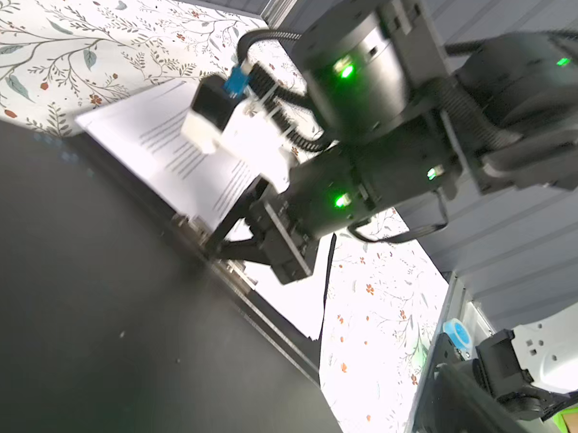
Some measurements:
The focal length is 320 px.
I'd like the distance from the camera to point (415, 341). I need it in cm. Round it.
approximately 54 cm
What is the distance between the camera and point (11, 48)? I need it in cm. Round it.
approximately 31 cm
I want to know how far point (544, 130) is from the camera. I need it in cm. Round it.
approximately 16 cm
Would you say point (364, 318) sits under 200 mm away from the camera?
no
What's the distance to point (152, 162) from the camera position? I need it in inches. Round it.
approximately 14 in
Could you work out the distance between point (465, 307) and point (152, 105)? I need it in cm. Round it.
approximately 70 cm
